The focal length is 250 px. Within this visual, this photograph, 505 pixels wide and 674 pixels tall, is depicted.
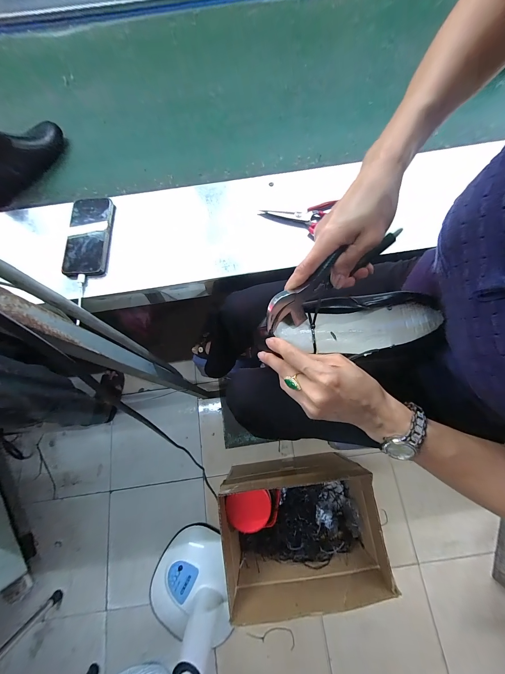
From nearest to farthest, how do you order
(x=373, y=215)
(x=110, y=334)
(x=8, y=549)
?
(x=373, y=215)
(x=110, y=334)
(x=8, y=549)

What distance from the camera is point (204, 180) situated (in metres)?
0.555

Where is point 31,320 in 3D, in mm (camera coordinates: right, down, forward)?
(-223, -17, 249)

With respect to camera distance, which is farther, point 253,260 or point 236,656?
point 236,656

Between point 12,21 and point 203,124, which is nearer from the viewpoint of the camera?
point 203,124

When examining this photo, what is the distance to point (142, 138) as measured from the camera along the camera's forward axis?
25.79 inches

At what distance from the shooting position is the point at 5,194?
0.556m

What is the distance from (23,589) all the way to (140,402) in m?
0.714

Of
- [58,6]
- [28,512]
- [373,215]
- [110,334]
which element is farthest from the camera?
[28,512]

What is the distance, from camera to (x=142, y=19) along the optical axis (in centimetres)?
75.9

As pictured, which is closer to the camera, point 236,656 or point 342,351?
point 342,351

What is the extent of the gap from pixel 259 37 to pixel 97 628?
7.070 feet

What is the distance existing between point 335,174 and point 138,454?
1238 mm

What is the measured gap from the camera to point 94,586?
0.957m

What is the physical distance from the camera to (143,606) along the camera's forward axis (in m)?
0.923

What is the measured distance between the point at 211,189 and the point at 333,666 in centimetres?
160.6

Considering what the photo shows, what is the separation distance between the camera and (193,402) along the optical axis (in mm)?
1198

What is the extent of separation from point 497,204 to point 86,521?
1485mm

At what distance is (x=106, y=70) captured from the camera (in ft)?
2.338

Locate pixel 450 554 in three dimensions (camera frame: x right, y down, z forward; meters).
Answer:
(0.757, 0.830, 0.943)

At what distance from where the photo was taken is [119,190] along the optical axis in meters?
0.562

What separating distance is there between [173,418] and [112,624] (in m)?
0.728

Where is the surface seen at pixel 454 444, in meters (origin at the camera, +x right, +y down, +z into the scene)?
(0.192, 0.102, 0.234)
